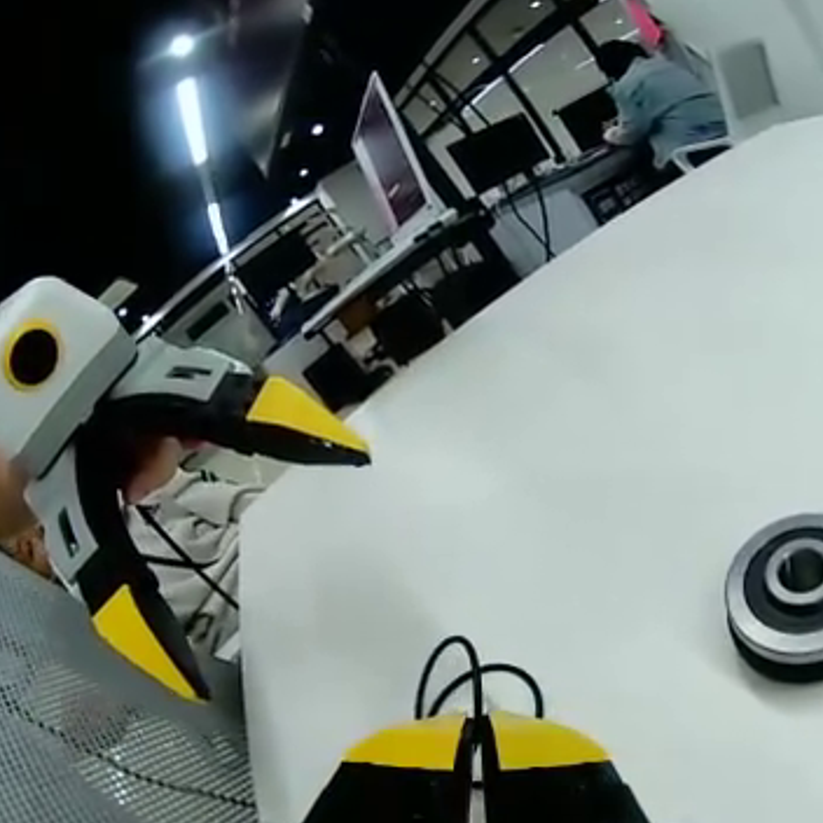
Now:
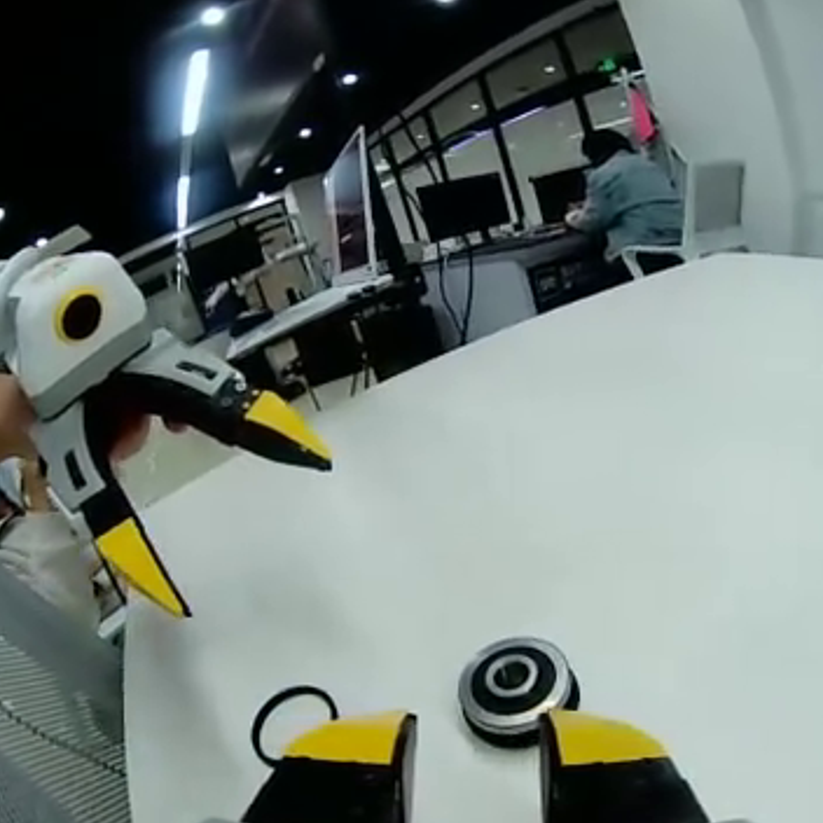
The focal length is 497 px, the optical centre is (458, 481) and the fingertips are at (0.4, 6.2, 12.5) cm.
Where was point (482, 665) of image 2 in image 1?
[752, 565]
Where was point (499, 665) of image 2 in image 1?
[779, 560]
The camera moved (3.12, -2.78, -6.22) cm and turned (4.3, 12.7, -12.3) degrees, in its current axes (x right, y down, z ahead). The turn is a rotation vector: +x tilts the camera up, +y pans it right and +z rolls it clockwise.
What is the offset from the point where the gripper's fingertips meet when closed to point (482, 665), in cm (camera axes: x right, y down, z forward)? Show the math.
Match in image 1: (752, 565)
Lens distortion: too large to triangulate
Depth ≈ 17.6 cm
Right of the camera ≈ 0.9 cm
Down from the camera ≈ 6.8 cm
Offset = (right, down, depth) - fingertips = (0.9, 6.8, 17.6) - (0.4, 6.2, 12.5) = (0.5, 0.6, 5.1) cm
Is that point where the fingertips would close? no
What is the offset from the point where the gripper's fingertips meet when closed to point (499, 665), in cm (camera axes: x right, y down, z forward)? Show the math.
Match in image 1: (779, 560)
Lens distortion: too large to triangulate
Depth ≈ 17.3 cm
Right of the camera ≈ 1.5 cm
Down from the camera ≈ 6.7 cm
Offset = (right, down, depth) - fingertips = (1.5, 6.7, 17.3) - (0.4, 6.2, 12.5) = (1.1, 0.5, 4.8) cm
Is that point where the fingertips would close? no
